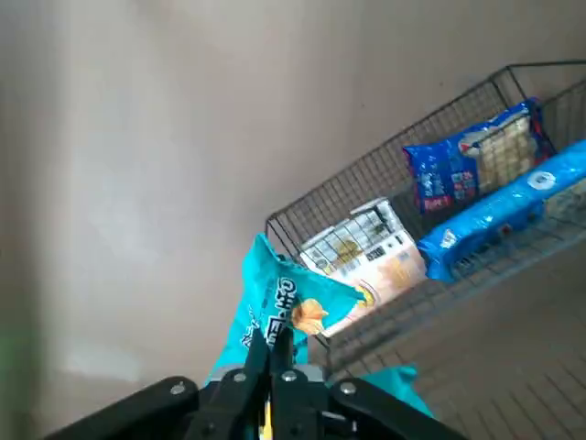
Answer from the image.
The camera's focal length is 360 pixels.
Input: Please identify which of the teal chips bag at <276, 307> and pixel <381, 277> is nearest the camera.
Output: teal chips bag at <276, 307>
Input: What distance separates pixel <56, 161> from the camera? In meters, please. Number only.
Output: 0.634
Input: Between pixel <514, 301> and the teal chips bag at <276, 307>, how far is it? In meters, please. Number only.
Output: 0.568
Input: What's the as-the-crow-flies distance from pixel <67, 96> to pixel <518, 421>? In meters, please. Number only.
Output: 0.959
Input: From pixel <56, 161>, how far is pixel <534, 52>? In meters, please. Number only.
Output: 0.799
